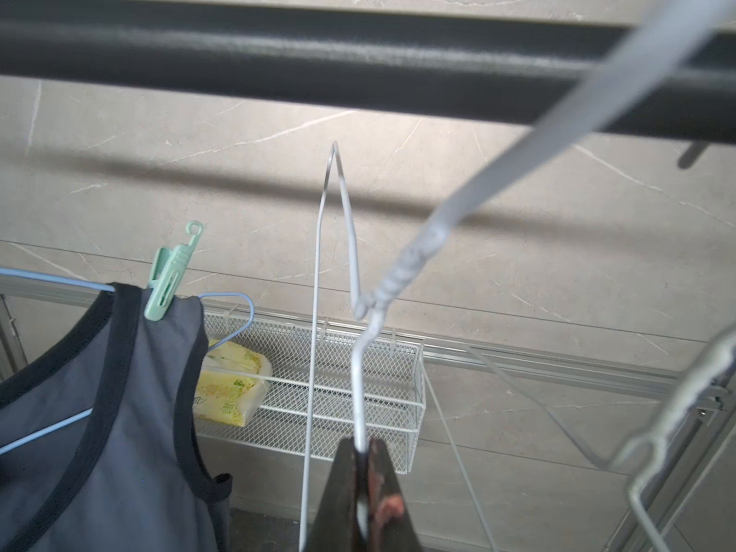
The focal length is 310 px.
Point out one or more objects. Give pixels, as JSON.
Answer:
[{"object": "bare white hanger", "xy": [357, 397]}]

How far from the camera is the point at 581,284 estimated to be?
0.429m

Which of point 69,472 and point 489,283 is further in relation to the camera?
point 489,283

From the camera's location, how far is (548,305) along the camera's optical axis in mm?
446

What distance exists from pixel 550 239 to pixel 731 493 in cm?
43.7

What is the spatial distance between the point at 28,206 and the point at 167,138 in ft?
0.929

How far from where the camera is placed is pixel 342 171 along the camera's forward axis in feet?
1.324

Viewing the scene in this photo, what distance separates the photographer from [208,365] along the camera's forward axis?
39.5 centimetres

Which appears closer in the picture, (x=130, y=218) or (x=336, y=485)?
(x=336, y=485)

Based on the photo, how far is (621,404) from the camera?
48.2cm

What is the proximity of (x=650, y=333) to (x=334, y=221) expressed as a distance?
48.0 centimetres

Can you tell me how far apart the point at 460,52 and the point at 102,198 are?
0.585 m

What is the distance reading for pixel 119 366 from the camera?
22.9 centimetres

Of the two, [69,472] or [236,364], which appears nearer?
[69,472]

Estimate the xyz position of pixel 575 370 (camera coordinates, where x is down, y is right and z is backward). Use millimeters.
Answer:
(132, 312, -464)

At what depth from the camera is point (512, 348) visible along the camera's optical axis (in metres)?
0.475

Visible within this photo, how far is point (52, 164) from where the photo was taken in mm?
458

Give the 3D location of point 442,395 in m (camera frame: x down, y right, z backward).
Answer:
(0.187, 0.124, -0.516)
